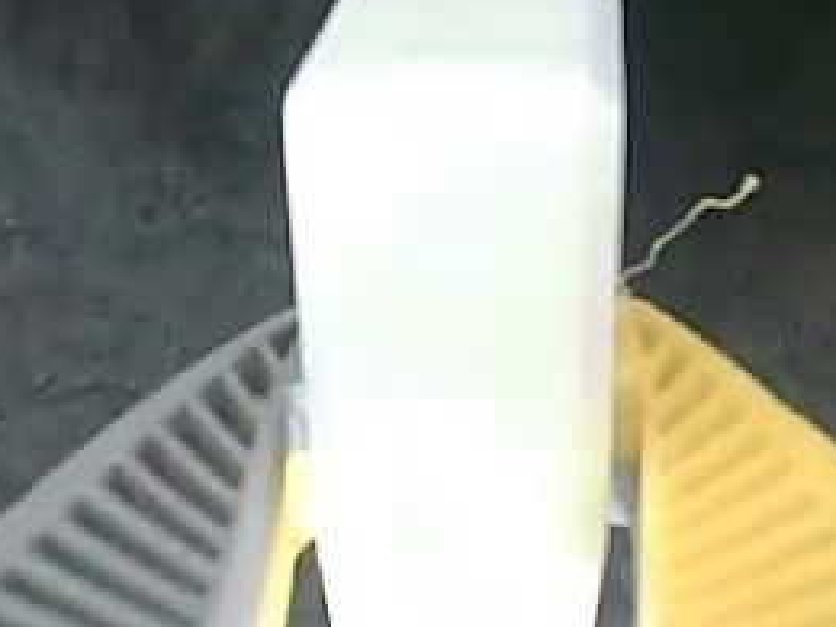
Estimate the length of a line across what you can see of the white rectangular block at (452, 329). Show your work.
Physical span ≈ 2.2 cm
Edges: (297, 329), (612, 329)
Span in the image = 612 - 297 = 315 px
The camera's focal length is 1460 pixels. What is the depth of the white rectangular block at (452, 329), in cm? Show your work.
Distance from the camera = focal length · physical span / span in the image = 1460 · 2.2 / 315 = 10.2 cm
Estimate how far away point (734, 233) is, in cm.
14.2
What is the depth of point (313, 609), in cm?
16.2
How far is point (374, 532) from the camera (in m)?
0.109
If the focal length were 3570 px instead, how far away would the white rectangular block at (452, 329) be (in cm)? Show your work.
Distance from the camera = focal length · physical span / span in the image = 3570 · 2.2 / 315 = 24.9 cm
